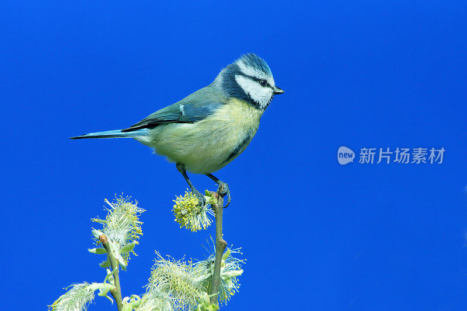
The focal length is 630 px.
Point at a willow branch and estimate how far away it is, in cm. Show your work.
Position in the image: (218, 245)
Edges: (215, 303), (220, 185)
Span in the image = √((220 - 215)² + (303 - 185)²) = 118 px
Actual span ≈ 5.6 cm
Distance from the camera = focal length · actual span / span in the image = 630 · 5.6 / 118 = 29.9 cm
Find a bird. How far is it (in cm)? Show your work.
Position in the image: (207, 121)
Edges: (72, 139), (274, 83)
Span in the image = √((274 - 72)² + (139 - 83)²) = 210 px
Actual span ≈ 11.6 cm
Distance from the camera = focal length · actual span / span in the image = 630 · 11.6 / 210 = 34.8 cm
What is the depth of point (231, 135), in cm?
33.9
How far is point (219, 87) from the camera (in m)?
0.356
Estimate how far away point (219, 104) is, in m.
0.346
